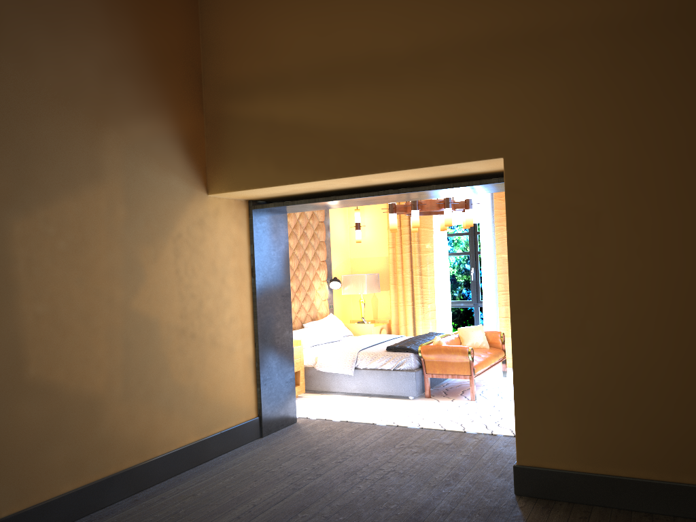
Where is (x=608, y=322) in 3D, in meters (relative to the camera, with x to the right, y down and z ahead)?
(1.58, 0.30, 3.65)

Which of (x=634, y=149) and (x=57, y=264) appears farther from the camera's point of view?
(x=57, y=264)

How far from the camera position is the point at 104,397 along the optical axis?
4084 mm

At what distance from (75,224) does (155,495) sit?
76.7 inches

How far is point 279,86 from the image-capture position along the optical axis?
4.71m

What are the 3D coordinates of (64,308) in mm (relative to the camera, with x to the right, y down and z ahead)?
(-1805, 220, 3842)

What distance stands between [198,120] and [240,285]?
1464 mm

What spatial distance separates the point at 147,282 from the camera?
4463mm

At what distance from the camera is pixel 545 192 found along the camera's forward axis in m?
3.80

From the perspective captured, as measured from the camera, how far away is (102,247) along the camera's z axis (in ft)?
13.5

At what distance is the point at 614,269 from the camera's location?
3.63 metres

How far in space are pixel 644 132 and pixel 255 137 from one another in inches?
111

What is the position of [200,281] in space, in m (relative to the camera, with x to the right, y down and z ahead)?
(-1.21, 0.07, 4.97)

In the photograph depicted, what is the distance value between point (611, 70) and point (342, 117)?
6.02 feet

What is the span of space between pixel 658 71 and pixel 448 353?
3859 mm

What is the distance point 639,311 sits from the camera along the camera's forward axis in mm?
3568

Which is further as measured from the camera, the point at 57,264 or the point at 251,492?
the point at 251,492

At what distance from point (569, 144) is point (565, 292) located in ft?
3.01

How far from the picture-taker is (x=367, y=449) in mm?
5067

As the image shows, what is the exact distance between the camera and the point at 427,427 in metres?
5.64

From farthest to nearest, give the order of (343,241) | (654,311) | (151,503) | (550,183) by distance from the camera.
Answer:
1. (343,241)
2. (151,503)
3. (550,183)
4. (654,311)

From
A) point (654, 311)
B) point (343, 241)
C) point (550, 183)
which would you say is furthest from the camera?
point (343, 241)

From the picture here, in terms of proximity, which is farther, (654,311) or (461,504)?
(461,504)
